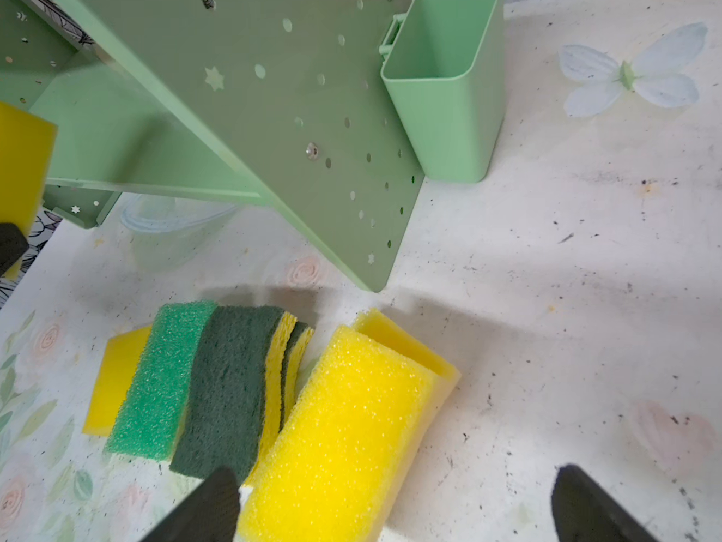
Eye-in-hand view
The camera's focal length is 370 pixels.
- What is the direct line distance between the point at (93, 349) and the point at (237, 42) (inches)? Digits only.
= 16.6
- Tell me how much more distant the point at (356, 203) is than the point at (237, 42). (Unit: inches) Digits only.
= 3.3
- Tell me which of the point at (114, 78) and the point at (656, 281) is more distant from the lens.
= point at (114, 78)
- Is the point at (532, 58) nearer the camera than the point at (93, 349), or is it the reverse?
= point at (532, 58)
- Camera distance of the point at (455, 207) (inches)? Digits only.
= 11.8
